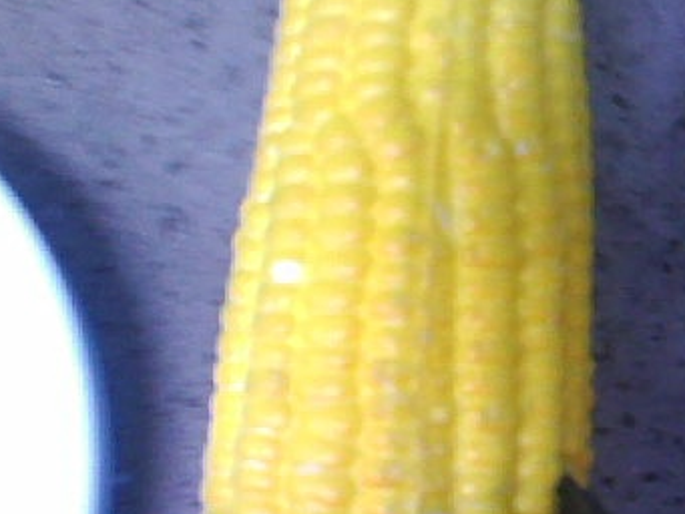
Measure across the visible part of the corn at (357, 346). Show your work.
Physical size ≈ 4.4 cm
Edges: (221, 343), (591, 352)
Size in pixels = sqrt((591 - 221)^2 + (352 - 343)^2) = 370 px
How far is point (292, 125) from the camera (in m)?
0.117
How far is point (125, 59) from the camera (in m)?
0.221
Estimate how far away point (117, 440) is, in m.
0.207
